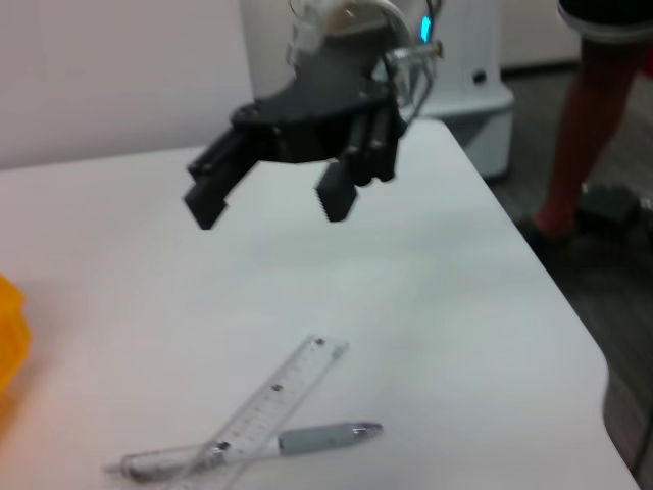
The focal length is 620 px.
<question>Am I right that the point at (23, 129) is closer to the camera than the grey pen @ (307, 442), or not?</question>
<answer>no</answer>
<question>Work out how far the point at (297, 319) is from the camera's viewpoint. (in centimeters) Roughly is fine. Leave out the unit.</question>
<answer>43</answer>
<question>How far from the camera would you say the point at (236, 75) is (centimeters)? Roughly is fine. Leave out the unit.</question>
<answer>70</answer>
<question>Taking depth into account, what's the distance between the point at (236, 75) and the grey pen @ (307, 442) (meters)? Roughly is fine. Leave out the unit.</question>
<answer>0.48</answer>
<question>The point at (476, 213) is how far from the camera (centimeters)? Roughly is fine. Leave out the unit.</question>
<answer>52</answer>
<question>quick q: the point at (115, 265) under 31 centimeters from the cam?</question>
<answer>no</answer>
